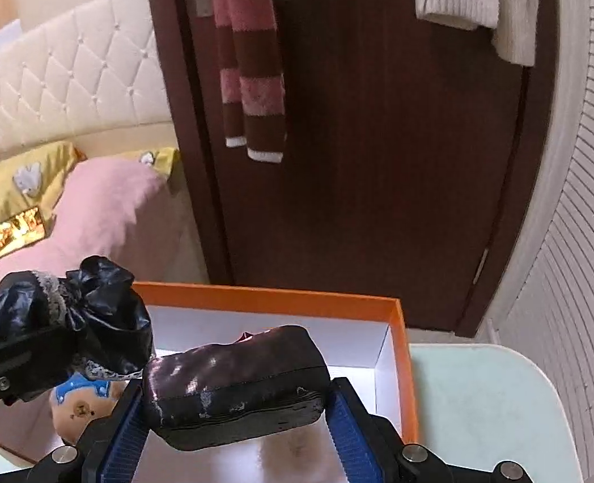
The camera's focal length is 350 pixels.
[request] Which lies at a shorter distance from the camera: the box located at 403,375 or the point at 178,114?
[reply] The box located at 403,375
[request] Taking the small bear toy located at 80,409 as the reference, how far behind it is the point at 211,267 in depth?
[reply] 0.799 m
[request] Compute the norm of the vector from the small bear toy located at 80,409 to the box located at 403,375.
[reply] 0.186 m
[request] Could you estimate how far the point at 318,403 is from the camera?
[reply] 0.103 m
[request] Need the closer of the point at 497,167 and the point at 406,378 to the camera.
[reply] The point at 406,378
